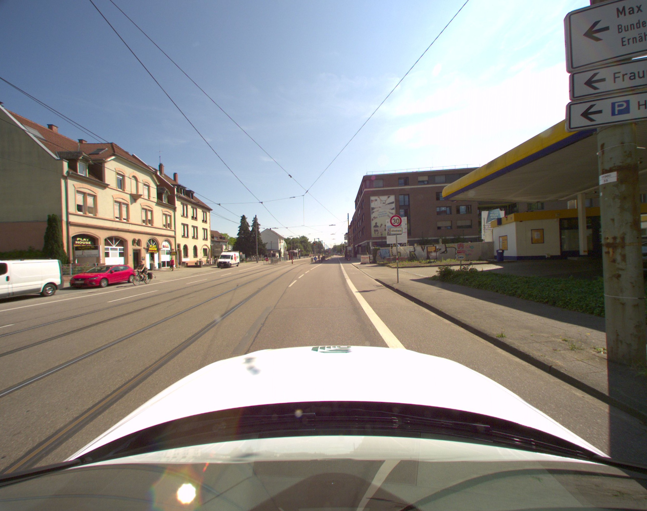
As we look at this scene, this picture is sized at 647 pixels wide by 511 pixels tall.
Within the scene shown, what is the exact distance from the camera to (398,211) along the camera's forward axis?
49355 mm

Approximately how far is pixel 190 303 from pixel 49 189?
2417cm

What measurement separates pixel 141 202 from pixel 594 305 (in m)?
39.1

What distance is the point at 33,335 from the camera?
5.24m

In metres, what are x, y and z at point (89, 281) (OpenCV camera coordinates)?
(-15.38, 1.71, 15.59)

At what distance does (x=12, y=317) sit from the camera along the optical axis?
7494 mm

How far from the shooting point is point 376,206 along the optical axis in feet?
164

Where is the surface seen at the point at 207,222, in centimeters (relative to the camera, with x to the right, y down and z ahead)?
(-2400, -618, 4818)

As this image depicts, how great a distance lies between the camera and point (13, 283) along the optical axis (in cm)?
1125

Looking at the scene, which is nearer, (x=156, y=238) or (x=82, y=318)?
(x=82, y=318)

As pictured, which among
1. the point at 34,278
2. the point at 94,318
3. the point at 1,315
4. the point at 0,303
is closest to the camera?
the point at 94,318

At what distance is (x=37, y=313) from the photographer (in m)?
7.96

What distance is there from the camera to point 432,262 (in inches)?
879

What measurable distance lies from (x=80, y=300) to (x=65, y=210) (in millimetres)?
17113

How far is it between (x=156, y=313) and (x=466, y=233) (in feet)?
172

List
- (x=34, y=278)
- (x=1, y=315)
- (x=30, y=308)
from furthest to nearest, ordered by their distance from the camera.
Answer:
(x=34, y=278)
(x=30, y=308)
(x=1, y=315)

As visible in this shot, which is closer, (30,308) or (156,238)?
(30,308)

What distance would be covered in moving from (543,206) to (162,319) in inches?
2427

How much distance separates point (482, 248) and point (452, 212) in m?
28.2

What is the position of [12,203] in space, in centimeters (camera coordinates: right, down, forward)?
(-2705, -424, 2077)

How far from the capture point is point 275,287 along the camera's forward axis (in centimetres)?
1179

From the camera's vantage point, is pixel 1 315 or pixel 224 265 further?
pixel 224 265

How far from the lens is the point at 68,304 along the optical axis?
9.52 metres
